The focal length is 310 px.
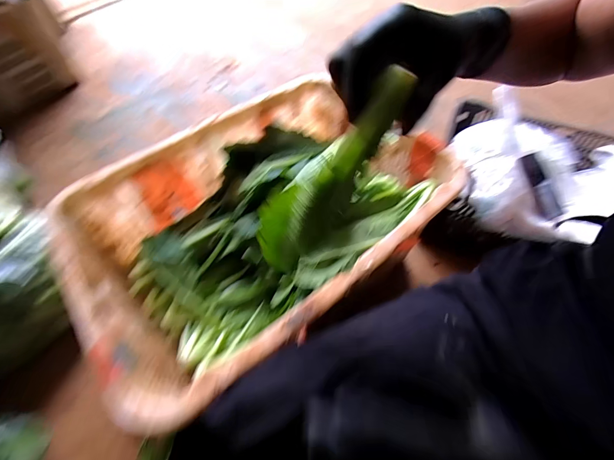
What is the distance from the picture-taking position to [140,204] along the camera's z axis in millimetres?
706

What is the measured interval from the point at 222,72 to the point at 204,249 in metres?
1.254

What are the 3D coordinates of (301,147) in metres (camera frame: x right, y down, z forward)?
(-0.013, -0.215, 0.806)

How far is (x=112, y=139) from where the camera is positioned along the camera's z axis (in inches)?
51.71

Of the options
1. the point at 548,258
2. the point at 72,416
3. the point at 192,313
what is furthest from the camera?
the point at 72,416

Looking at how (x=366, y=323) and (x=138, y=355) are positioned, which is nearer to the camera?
(x=366, y=323)

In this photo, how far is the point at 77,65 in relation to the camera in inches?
65.93

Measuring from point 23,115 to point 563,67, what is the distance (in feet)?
6.724

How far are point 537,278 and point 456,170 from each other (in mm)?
314

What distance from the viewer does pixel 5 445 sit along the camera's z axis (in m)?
0.629

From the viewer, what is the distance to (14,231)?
0.727 meters

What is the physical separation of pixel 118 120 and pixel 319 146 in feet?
3.364

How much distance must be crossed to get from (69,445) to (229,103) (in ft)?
4.409

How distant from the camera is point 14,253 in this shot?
0.699 m

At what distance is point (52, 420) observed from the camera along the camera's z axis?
71.7 centimetres

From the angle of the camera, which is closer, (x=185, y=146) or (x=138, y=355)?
(x=138, y=355)

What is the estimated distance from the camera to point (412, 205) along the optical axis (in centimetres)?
65.3

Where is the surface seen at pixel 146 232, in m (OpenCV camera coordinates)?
(-0.386, 0.004, 0.764)

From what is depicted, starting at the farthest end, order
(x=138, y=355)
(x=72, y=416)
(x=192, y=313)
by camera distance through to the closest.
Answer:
1. (x=72, y=416)
2. (x=192, y=313)
3. (x=138, y=355)

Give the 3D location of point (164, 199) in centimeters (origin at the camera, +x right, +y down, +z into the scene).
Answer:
(-33.4, -7.3, 74.5)

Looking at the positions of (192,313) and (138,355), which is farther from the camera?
(192,313)

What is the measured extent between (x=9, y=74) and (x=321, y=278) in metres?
1.735

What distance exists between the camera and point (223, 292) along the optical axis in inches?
26.60
